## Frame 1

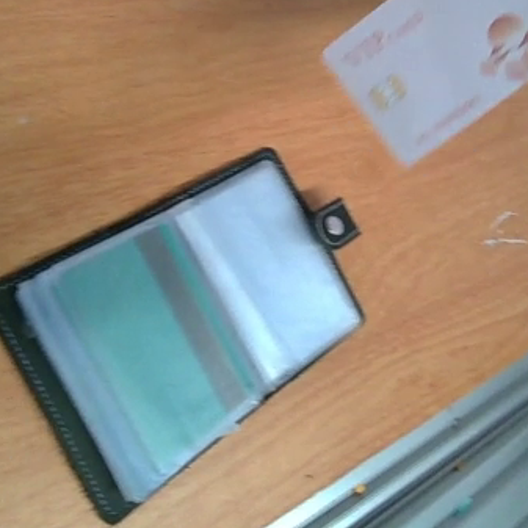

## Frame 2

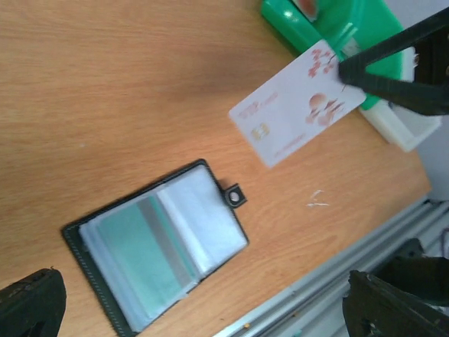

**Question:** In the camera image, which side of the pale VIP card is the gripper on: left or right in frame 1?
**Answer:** left

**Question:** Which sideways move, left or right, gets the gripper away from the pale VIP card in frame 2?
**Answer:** left

